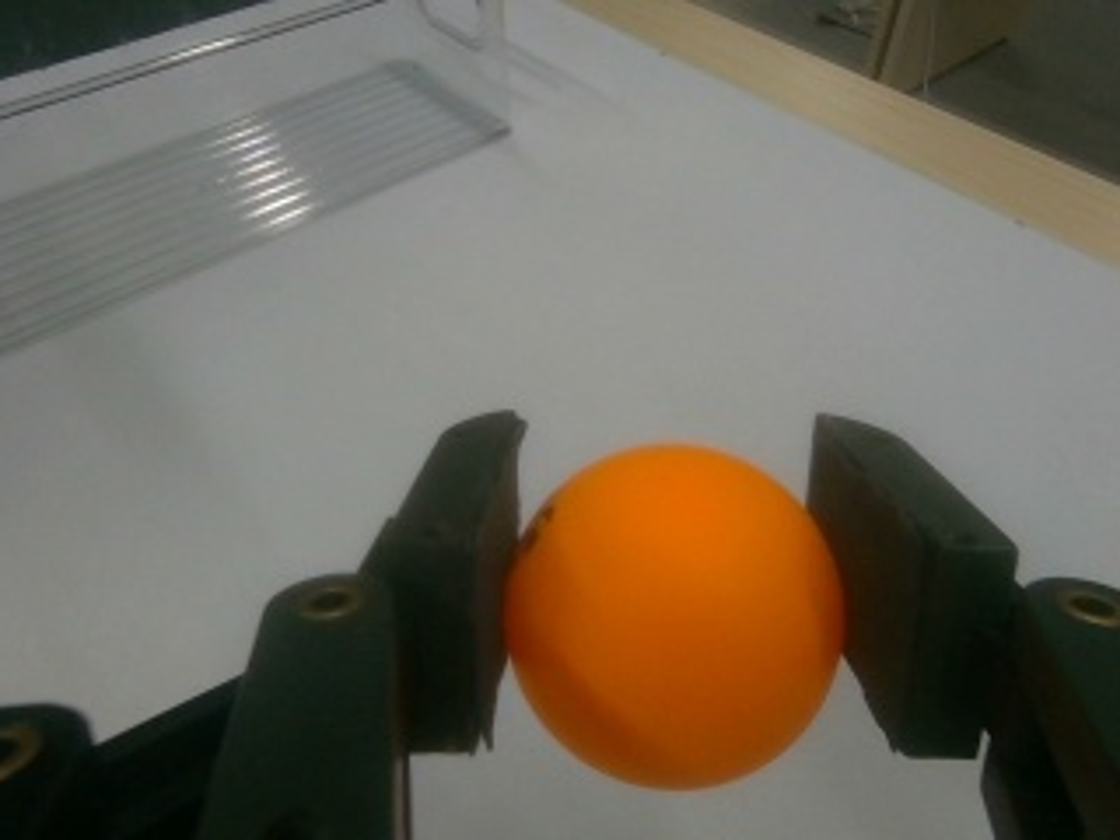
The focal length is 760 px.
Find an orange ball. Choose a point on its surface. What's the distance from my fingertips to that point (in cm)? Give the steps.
Where the fingertips would meet: at (653, 464), depth ≈ 11.2 cm
Orange ball: at (673, 586), depth ≈ 7.5 cm
Ahead = object depth - fingertip depth = 7.5 - 11.2 = -3.7 cm
Right of the fingertips ≈ -0.1 cm
Down from the fingertips ≈ 1.0 cm
Distance = sqrt(ahead^2 + right^2 + down^2) = sqrt((-3.7)^2 + (-0.1)^2 + 1.0^2) = 3.8 cm
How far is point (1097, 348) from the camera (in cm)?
26.1
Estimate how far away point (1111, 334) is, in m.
0.266
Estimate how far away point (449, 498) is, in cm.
7.9
